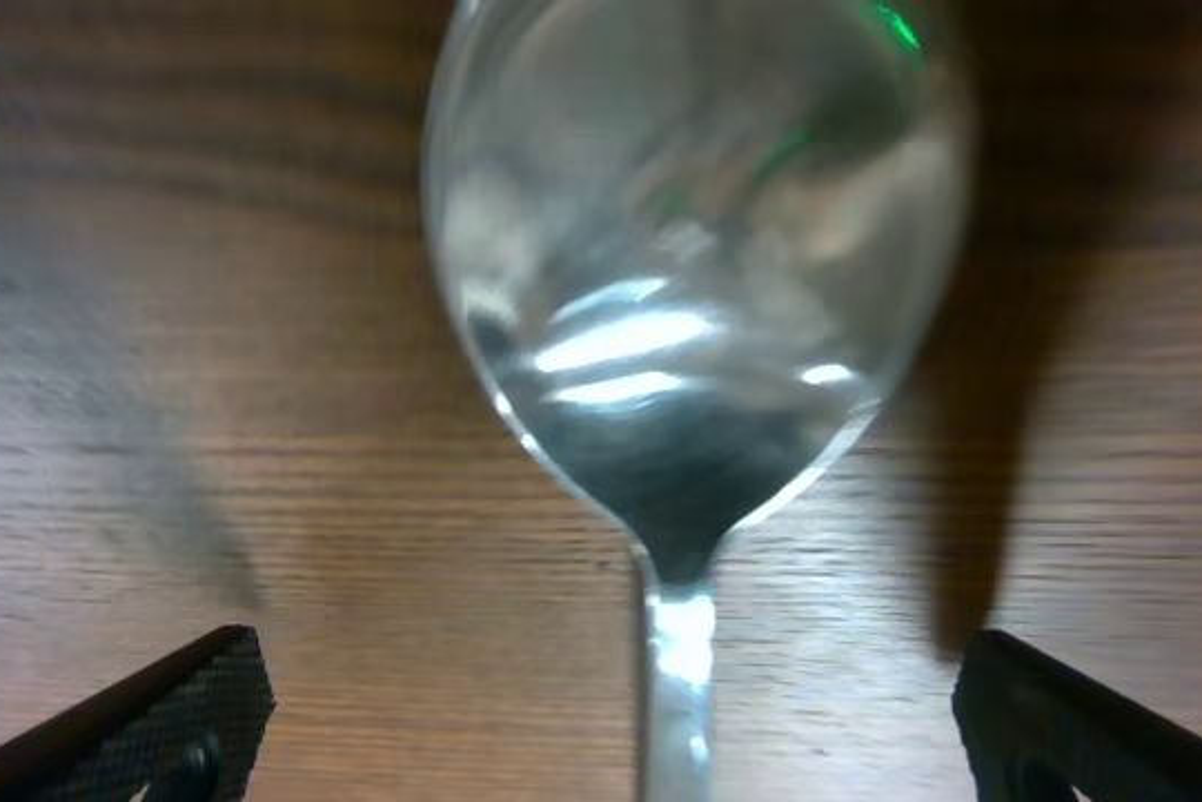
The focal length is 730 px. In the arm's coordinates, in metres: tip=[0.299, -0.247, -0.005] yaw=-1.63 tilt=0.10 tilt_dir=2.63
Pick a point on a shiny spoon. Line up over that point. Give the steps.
Shiny spoon: pixel (688, 246)
Where the gripper would land: (604, 630)
Error right in the picture ≈ 0.009 m
Error up in the picture ≈ 0.056 m
Picture right, in the arm's axes = (cos(yaw), sin(yaw)) = (cos(-1.63), sin(-1.63)) = (-0.059, -0.998)
Picture up, in the arm's axes = (-sin(yaw), cos(yaw)) = (0.998, -0.059)
Move = error right × picture right + error up × picture up = 0.009 × (-0.059, -0.998) + 0.056 × (0.998, -0.059) = (0.055, -0.012) m
Goal = tip + move = (0.299, -0.247) + (0.055, -0.012) = (0.354, -0.259) m
Distance to move = √(0.055² + (-0.012)²) = 0.056 m
Lined up to begin with (within 0.02 m)? 0.056 ≥ 0.02, so no
